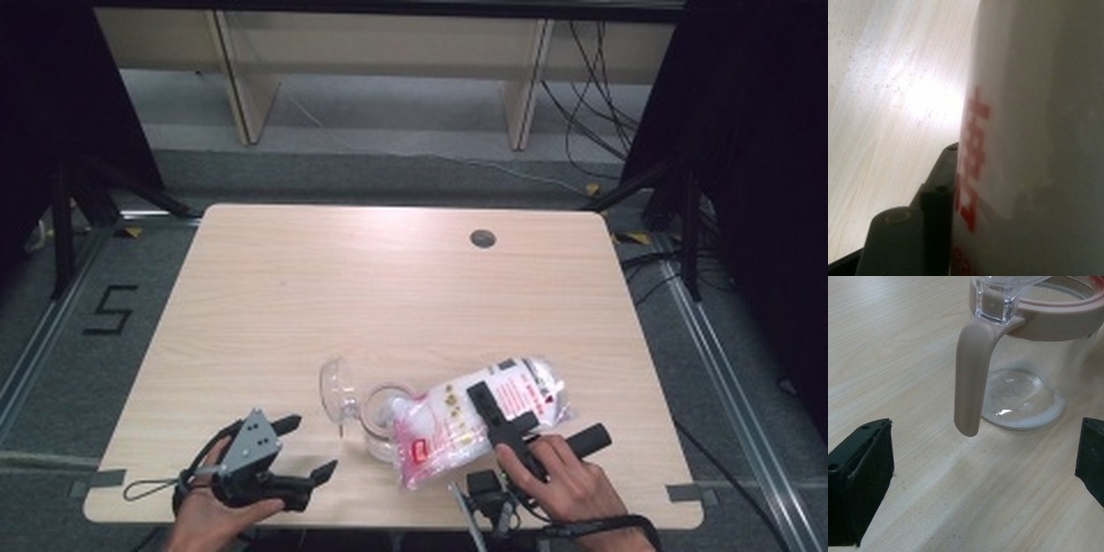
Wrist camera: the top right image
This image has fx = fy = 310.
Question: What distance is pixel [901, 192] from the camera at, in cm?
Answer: Approximately 38.5 centimeters.

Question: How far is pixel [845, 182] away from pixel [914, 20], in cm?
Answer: Approximately 15.1 centimeters.

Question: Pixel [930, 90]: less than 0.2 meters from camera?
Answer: No.

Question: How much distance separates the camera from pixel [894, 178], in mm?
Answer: Approximately 356 millimeters.

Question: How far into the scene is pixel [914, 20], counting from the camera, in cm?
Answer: Approximately 28.1 centimeters.

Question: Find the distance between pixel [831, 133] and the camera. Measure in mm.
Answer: Approximately 237 millimeters.

